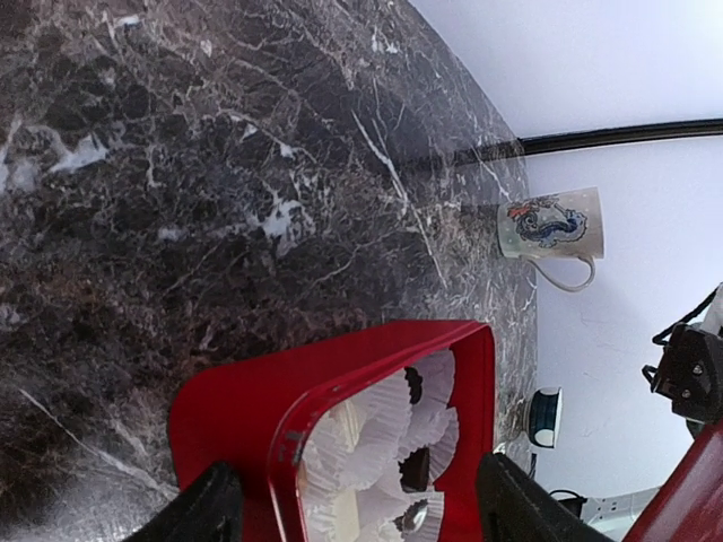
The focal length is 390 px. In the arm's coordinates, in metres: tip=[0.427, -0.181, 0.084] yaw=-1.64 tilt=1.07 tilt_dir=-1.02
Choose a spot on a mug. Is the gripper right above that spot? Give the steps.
Mug: at (558, 225)
Going straight down, the gripper lands at: (209, 429)
Error right in the picture ≈ 0.408 m
Error up in the picture ≈ 0.145 m
Picture right, in the arm's axes = (cos(yaw), sin(yaw)) = (cos(-1.64), sin(-1.64)) = (-0.069, -0.998)
Picture up, in the arm's axes = (-sin(yaw), cos(yaw)) = (0.998, -0.069)
Move = error right × picture right + error up × picture up = 0.408 × (-0.069, -0.998) + 0.145 × (0.998, -0.069) = (0.117, -0.417) m
Goal = tip + move = (0.427, -0.181) + (0.117, -0.417) = (0.544, -0.598) m
Distance to move = √(0.117² + (-0.417)²) = 0.433 m
Lined up (within 0.02 m)? 0.433 ≥ 0.02, so no
